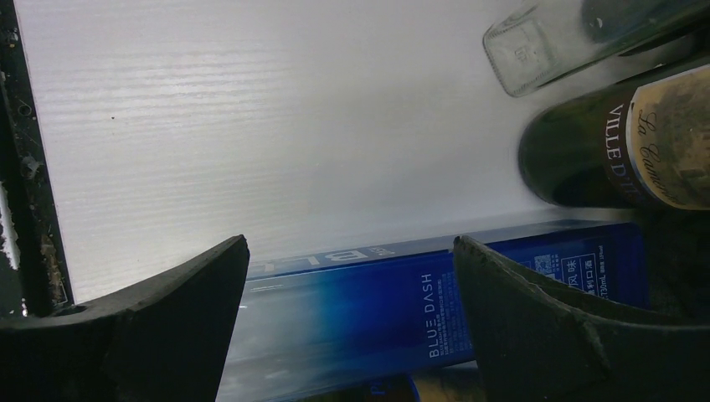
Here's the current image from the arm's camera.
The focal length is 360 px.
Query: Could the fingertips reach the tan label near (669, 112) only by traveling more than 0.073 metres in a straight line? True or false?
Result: True.
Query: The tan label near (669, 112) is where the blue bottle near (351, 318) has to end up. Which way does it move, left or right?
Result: Right.
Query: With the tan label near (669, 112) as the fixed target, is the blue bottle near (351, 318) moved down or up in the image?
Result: Up.
